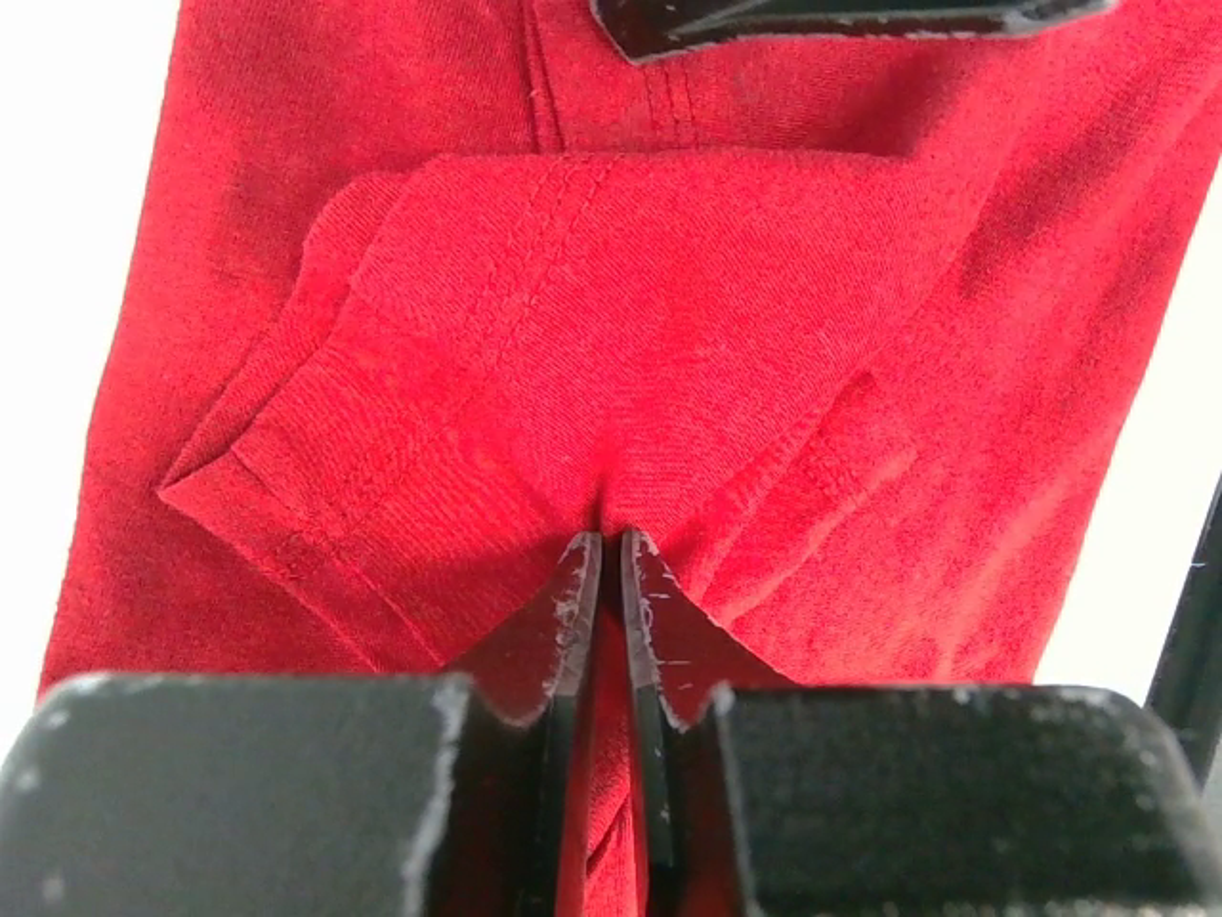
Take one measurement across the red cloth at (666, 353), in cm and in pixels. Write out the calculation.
True span ≈ 22.6 cm
Edge pixels: (111, 353), (1150, 353)
Apparent span = 1150 - 111 = 1039 px
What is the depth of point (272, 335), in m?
0.132
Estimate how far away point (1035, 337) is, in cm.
17.5
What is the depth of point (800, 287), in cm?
14.3
